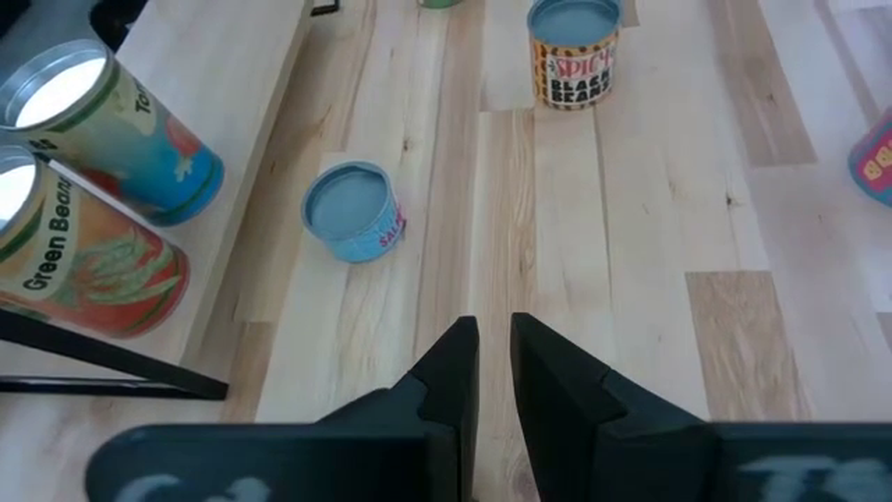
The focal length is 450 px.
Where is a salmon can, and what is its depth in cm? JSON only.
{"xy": [353, 211], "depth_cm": 31.4}
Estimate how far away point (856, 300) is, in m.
0.247
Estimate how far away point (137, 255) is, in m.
0.250
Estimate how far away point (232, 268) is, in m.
0.345
